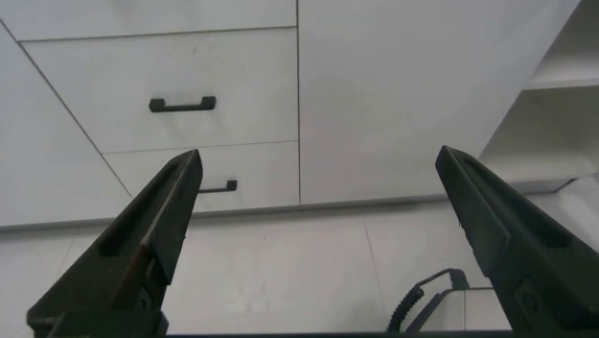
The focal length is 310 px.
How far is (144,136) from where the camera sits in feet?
1.84

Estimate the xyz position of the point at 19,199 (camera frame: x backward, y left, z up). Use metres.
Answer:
(-0.666, 0.609, -0.066)

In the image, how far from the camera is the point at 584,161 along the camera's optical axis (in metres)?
0.82

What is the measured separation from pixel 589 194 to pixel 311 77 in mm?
871

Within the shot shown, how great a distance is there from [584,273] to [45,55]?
1.936ft

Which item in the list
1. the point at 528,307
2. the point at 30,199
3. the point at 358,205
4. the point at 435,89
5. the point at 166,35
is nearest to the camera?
the point at 528,307

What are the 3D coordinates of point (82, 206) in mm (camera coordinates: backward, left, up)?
(-707, 499, -88)

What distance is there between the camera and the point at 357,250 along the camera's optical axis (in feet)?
2.64

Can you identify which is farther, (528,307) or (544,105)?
(544,105)

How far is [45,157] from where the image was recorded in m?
0.58

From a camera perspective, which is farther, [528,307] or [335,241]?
[335,241]

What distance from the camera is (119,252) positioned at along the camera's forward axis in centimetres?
8.3

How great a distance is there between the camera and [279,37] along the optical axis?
0.44m

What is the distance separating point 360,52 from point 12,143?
2.046 ft

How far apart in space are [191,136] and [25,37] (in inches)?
10.23

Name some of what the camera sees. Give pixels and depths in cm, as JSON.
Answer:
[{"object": "drawers", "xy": [184, 104], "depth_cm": 51.6}]

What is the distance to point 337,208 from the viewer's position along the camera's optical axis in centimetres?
88.0

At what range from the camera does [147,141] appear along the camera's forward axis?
57.2 cm
